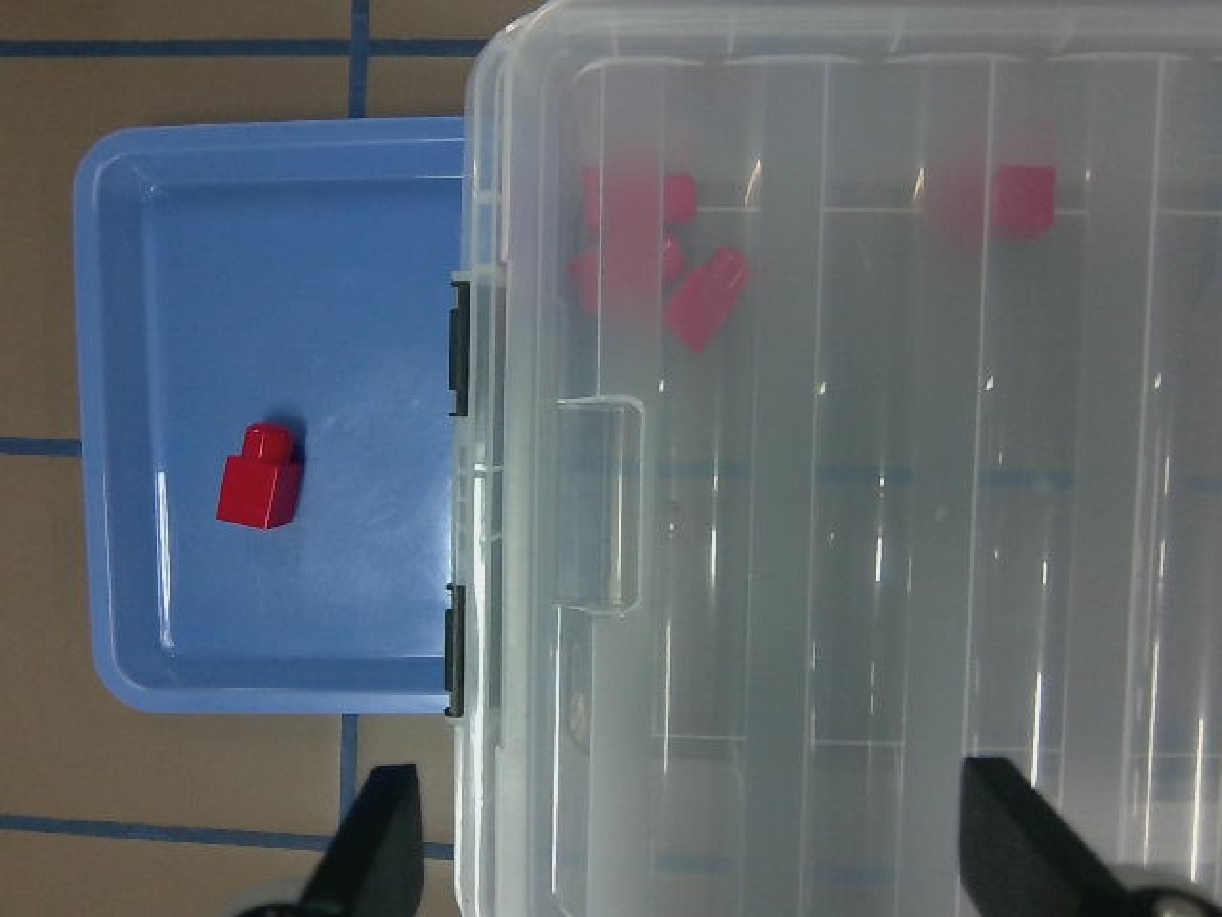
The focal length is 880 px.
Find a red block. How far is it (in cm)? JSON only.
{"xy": [260, 478], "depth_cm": 49.1}
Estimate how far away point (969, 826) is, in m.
0.142
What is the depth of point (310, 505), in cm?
51.9
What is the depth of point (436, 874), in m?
0.528
